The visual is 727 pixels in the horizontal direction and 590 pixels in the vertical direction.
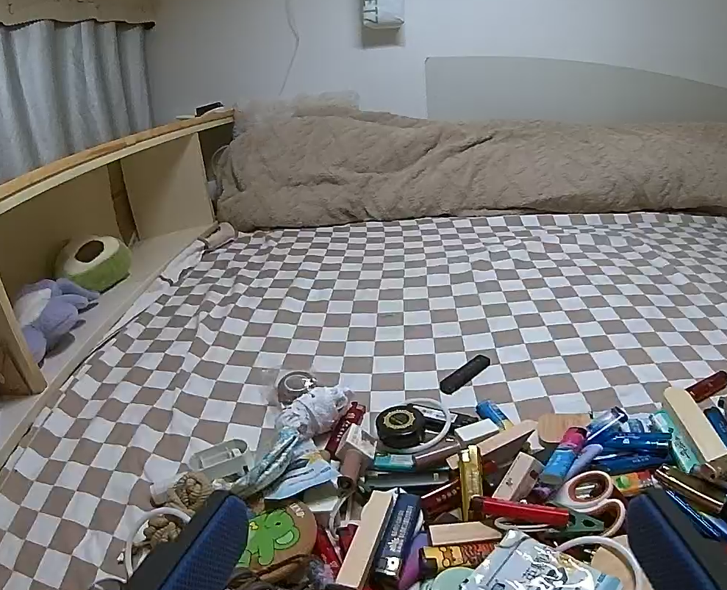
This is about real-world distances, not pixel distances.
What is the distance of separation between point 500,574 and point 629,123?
4.564ft

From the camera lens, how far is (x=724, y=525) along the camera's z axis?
0.778 ft

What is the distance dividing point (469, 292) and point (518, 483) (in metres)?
0.416

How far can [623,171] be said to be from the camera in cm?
96.3

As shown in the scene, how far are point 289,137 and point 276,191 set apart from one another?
14.7 cm

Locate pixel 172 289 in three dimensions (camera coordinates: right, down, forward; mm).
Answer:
(-371, -22, 824)

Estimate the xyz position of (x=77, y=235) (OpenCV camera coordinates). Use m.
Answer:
(-0.679, -0.165, 0.910)

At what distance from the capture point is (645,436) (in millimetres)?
345

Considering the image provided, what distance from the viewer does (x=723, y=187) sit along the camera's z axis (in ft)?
2.912

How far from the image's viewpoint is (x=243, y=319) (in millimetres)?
702

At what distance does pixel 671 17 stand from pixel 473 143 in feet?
2.824

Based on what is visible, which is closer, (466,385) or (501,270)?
(466,385)

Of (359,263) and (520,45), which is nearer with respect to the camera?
(359,263)

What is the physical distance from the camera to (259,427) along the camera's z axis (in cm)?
47.2

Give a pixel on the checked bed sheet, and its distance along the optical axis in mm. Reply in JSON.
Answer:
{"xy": [511, 300], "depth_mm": 666}

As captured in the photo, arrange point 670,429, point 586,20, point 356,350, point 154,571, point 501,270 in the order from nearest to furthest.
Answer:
point 154,571, point 670,429, point 356,350, point 501,270, point 586,20

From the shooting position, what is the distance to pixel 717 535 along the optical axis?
0.765ft

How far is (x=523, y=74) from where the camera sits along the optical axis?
3.872 ft
